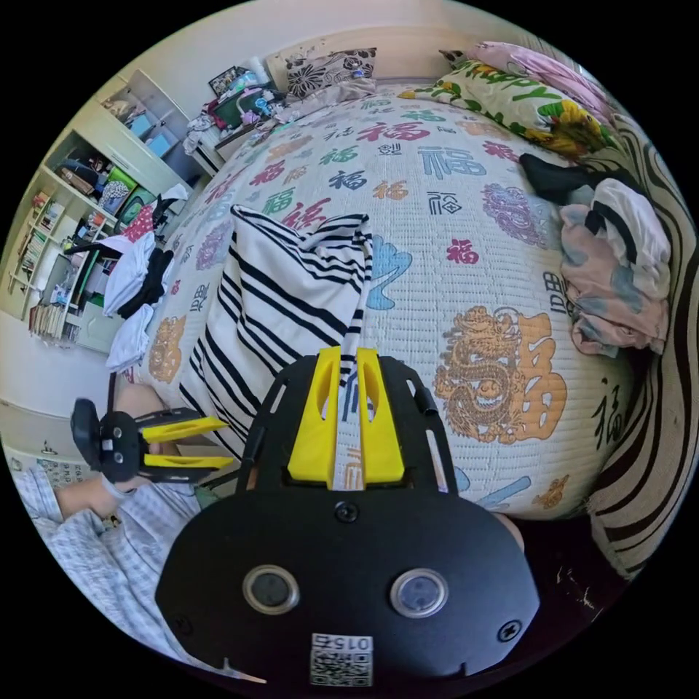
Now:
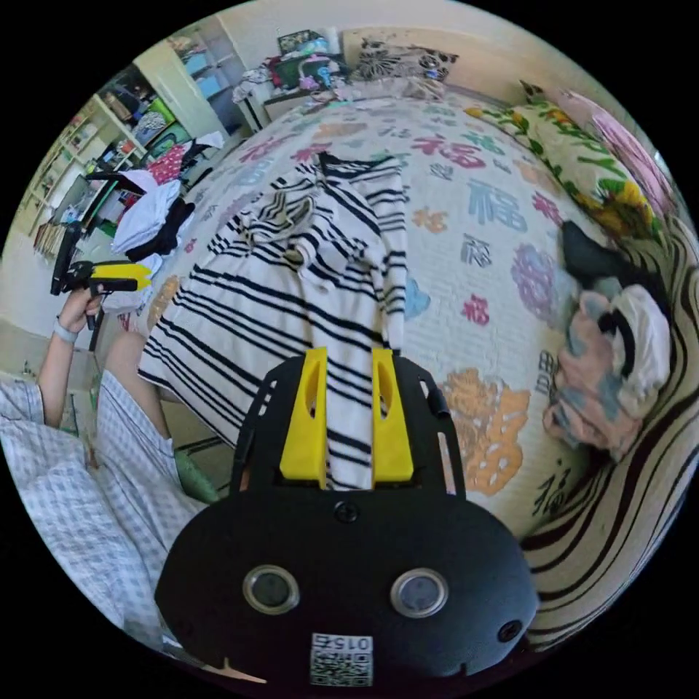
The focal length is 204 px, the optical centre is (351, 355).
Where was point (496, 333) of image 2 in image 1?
[491, 267]
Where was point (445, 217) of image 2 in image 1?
[404, 184]
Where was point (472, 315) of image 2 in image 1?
[459, 257]
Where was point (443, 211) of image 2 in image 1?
[401, 180]
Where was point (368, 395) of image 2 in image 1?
hidden
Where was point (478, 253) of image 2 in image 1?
[446, 203]
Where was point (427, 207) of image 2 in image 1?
[385, 181]
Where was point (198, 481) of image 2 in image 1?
hidden
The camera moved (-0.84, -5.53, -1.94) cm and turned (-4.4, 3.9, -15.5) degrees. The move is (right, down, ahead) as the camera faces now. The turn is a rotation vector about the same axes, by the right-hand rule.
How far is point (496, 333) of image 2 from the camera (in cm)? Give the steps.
Same point in image 1: (491, 267)
Lens distortion: too large to triangulate
Depth by eye ≈ 25.9 cm
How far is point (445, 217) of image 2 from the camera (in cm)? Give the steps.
Same point in image 1: (404, 184)
Lens distortion: too large to triangulate
Depth by eye ≈ 30.4 cm
